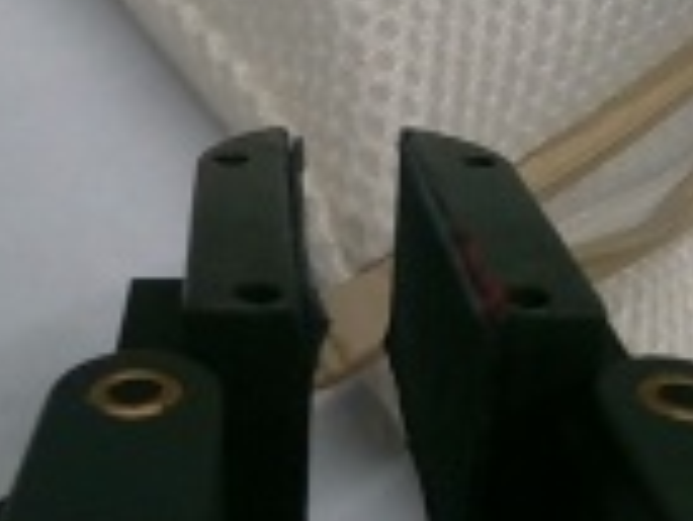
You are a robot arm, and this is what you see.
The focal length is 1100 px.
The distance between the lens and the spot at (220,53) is 0.158 m.
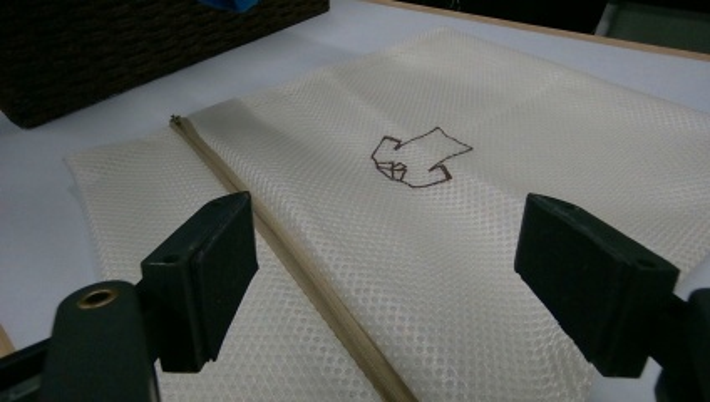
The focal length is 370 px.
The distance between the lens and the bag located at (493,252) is 0.186 m.
